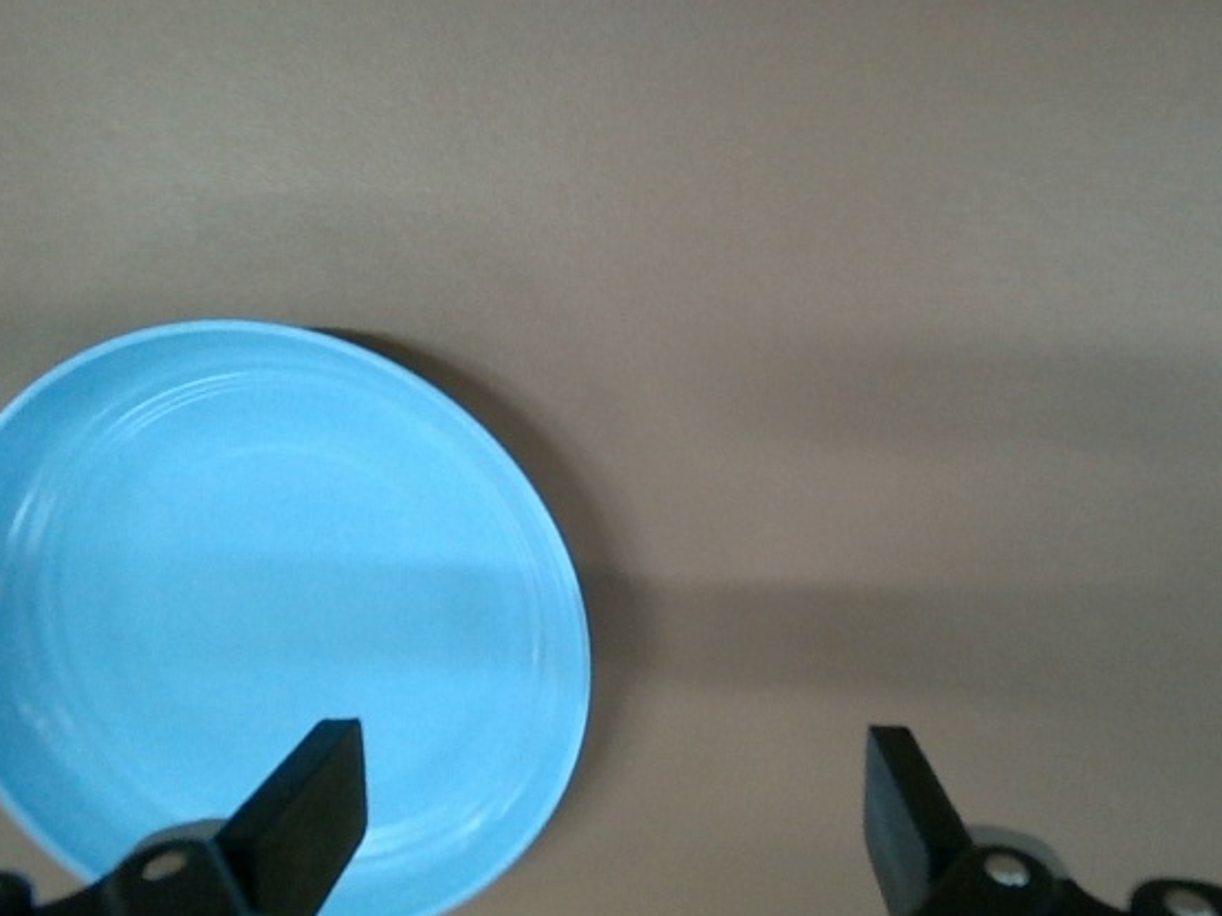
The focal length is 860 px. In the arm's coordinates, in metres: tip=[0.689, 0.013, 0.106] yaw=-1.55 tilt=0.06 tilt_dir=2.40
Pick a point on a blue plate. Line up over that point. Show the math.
Blue plate: pixel (245, 536)
Going straight down, the gripper lands at: (656, 569)
Error right in the image ≈ -0.130 m
Error up in the image ≈ 0.013 m
Image right, in the arm's axes = (cos(yaw), sin(yaw)) = (cos(-1.55), sin(-1.55)) = (0.021, -1.000)
Image up, in the arm's axes = (-sin(yaw), cos(yaw)) = (1.000, 0.021)
Move = error right * image right + error up * image up = -0.130 * (0.021, -1.000) + 0.013 * (1.000, 0.021) = (0.010, 0.130) m
Target = tip + move = (0.689, 0.013) + (0.010, 0.130) = (0.699, 0.143) m
Distance to move = sqrt(0.010^2 + 0.130^2) = 0.130 m
Lined up before the move (within 0.02 m)? 0.130 >= 0.02, so no
